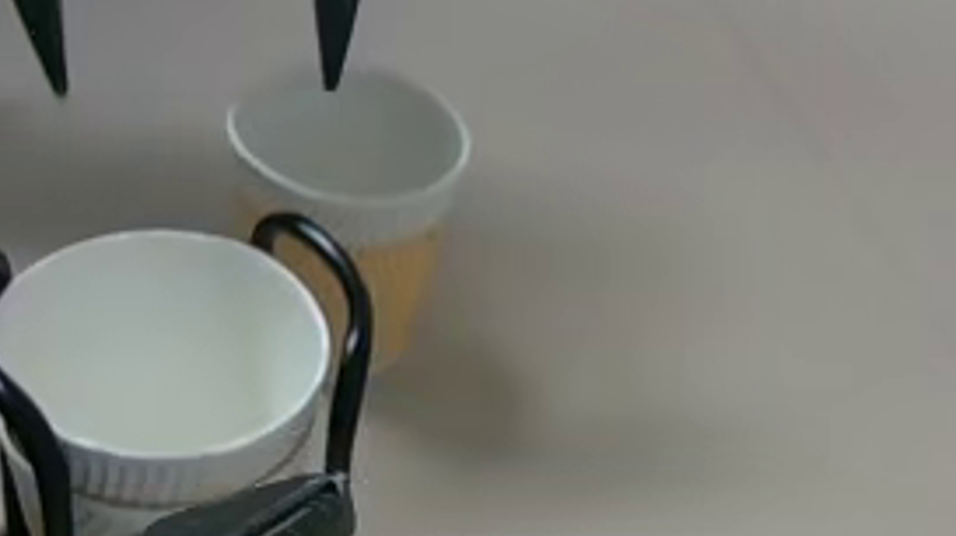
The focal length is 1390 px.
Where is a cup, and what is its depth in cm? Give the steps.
Position in the image: (155, 362)
Opposite edges: (0, 423), (370, 316)
Size in pixels = √((370 - 0)² + (423 - 316)²) = 385 px
Actual size ≈ 8.2 cm
Distance from the camera = focal length · actual size / size in pixels = 1390 · 8.2 / 385 = 29.6 cm
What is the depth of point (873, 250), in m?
0.59
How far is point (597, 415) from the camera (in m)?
0.48
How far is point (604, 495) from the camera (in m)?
0.46
